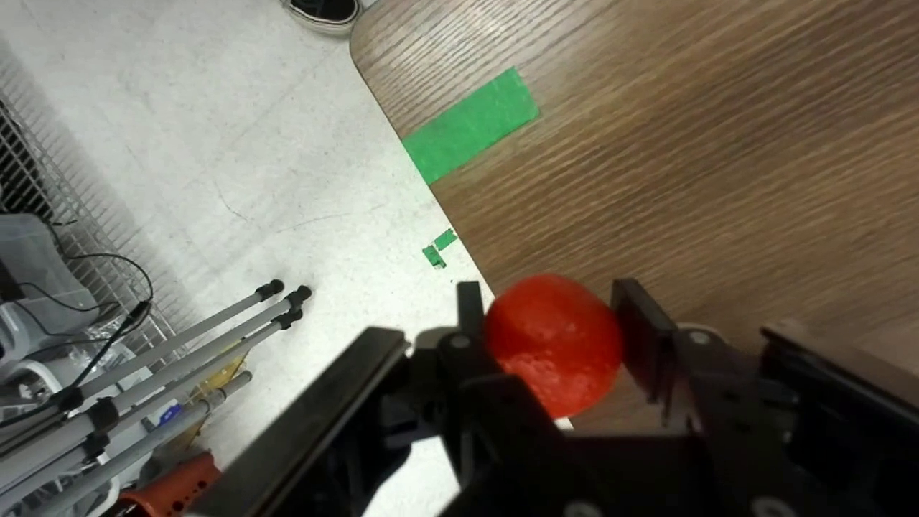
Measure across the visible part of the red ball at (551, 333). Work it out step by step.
True size ~ 4.2 cm
Edge pixels: (508, 289), (608, 391)
Size in pixels = sqrt((608 - 508)**2 + (391 - 289)**2) = 143 px
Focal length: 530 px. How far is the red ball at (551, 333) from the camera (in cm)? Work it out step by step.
Distance = focal length * true size / size in pixels = 530 * 4.2 / 143 = 15.6 cm
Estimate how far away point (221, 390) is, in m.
0.96
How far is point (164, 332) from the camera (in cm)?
104.2
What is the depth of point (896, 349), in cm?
20.9
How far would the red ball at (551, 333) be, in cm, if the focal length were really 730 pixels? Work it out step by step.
Distance = focal length * true size / size in pixels = 730 * 4.2 / 143 = 21.4 cm
